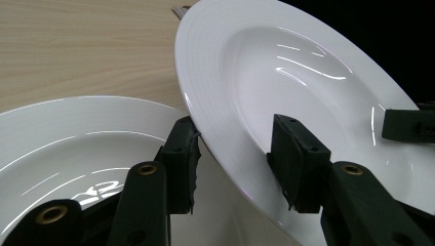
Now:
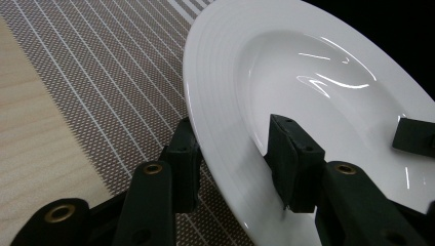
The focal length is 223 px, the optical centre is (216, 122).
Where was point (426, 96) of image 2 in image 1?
[398, 86]
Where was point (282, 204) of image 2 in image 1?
on the gripper
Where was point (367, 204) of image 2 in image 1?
on the gripper
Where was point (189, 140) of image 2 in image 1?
on the gripper
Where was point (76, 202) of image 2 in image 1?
on the gripper
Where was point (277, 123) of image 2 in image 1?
on the gripper
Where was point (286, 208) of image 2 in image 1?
on the gripper
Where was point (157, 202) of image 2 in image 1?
on the gripper
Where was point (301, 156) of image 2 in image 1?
on the gripper
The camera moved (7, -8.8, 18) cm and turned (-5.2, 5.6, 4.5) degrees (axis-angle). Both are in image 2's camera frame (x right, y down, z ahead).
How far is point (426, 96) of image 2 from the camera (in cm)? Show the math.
Match in image 1: (398, 86)
Lens distortion: small
Without the rotation = (398, 86) rotated by (5.2, -5.6, -4.5) degrees = (364, 55)
Parallax in x = 364 − 426 = -62 px
Pixels from centre = 364 − 216 = 148 px
Depth = (focal length × move right − pixels from centre × move ahead) ÷ parallax = (223 × 7 − 148 × 18) ÷ (-62) = (1561 − 2664) ÷ (-62) = -1103 ÷ (-62) = 17.8 cm
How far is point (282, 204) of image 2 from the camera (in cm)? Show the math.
Match in image 1: it moves with the camera, so can't triangulate
Estimated depth ≈ 8.3 cm
